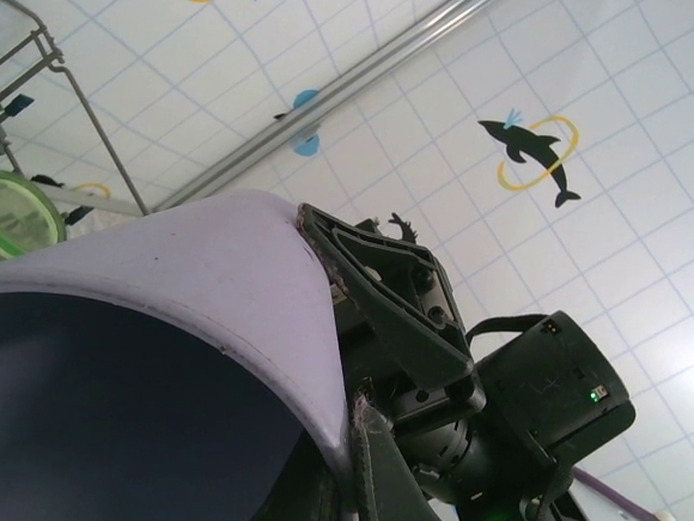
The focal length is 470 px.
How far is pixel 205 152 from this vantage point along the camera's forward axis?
73.3 cm

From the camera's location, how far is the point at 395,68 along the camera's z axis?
0.754 meters

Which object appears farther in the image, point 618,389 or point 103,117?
point 103,117

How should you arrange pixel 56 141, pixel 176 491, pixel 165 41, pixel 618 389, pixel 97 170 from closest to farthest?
pixel 176 491
pixel 618 389
pixel 165 41
pixel 56 141
pixel 97 170

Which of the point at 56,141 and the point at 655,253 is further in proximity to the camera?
the point at 655,253

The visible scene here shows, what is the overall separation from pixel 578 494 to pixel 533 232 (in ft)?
1.589

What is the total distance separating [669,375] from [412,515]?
2.596ft

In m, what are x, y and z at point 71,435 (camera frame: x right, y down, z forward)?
(-0.071, 0.045, 0.117)

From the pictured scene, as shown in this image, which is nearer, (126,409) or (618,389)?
(126,409)

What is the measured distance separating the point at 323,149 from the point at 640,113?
48.0 cm

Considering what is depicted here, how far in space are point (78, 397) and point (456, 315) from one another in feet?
0.428

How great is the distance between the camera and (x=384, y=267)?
0.193 metres

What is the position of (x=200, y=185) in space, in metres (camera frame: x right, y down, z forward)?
(-0.248, -0.127, 0.789)

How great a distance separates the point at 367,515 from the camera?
0.060 metres

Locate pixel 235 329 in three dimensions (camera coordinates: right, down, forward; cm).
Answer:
(-1.5, 1.0, 6.4)

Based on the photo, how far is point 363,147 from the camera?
77.0 centimetres

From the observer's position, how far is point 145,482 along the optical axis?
0.122 metres

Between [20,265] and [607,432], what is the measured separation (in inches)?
10.35

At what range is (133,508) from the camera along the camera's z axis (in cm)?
11.7

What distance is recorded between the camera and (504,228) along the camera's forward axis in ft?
2.391

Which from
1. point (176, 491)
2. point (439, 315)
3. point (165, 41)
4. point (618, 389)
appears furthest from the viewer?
point (165, 41)

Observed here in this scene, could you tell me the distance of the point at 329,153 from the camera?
78.0 cm

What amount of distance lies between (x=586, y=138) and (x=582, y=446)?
59.7 centimetres
